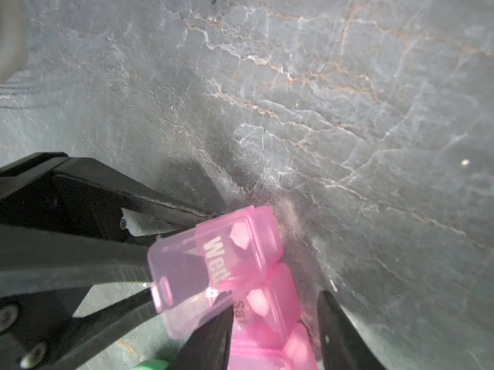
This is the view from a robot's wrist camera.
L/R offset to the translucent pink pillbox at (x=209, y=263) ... 2.7 cm left
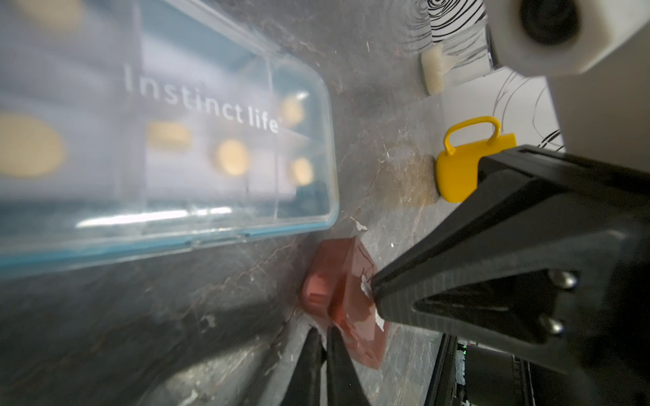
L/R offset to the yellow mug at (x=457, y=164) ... 19.4 cm right
